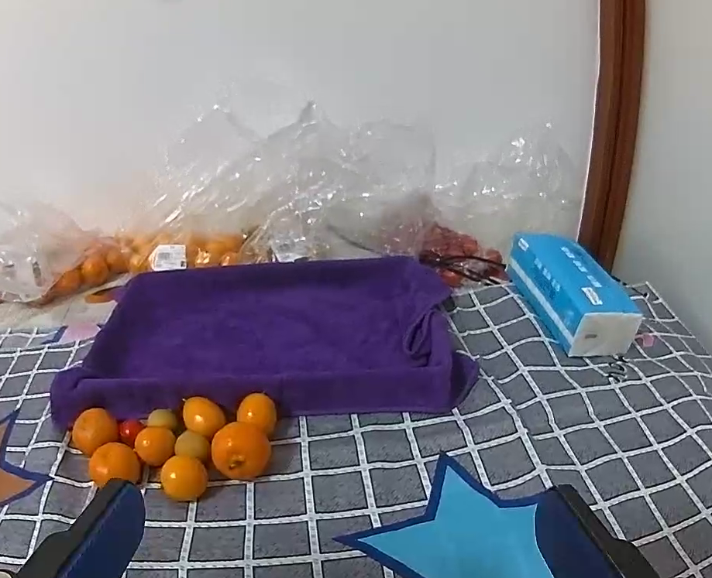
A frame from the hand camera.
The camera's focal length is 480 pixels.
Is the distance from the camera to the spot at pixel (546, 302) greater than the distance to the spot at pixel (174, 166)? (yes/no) No.
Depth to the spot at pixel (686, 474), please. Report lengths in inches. I'd estimate 11.5 inches.
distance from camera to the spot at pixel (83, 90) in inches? It's 21.7 inches away.
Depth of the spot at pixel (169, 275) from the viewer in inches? The camera is 20.8 inches from the spot at pixel (169, 275).
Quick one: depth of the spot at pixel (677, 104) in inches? 20.0 inches from the camera.
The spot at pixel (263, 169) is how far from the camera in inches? Depth: 23.4 inches.
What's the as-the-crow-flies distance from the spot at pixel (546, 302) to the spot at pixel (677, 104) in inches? My estimate is 14.4 inches.
